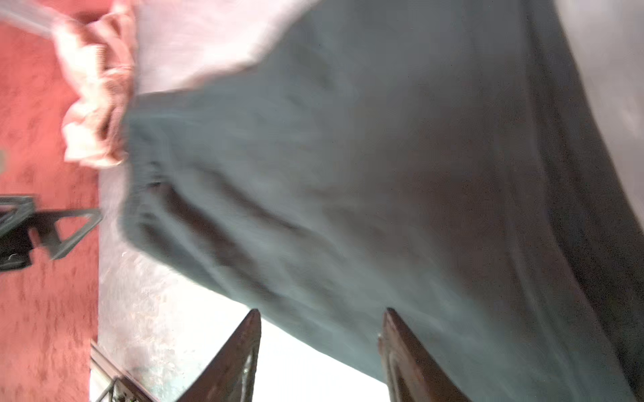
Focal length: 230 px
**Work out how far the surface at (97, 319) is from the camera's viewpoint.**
Somewhere near 595 mm.

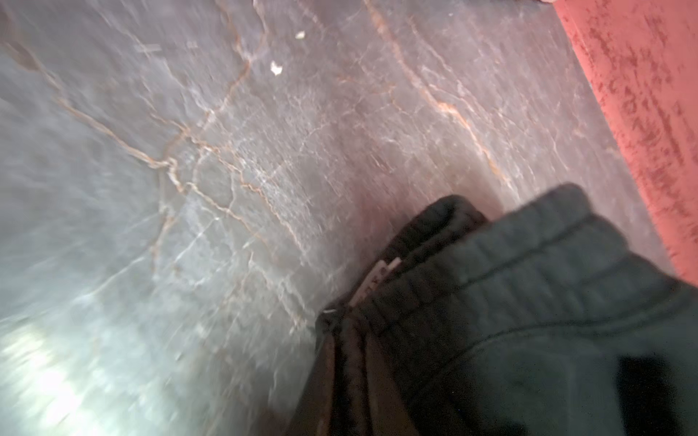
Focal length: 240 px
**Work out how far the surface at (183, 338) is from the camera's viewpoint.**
Somewhere near 97 mm.

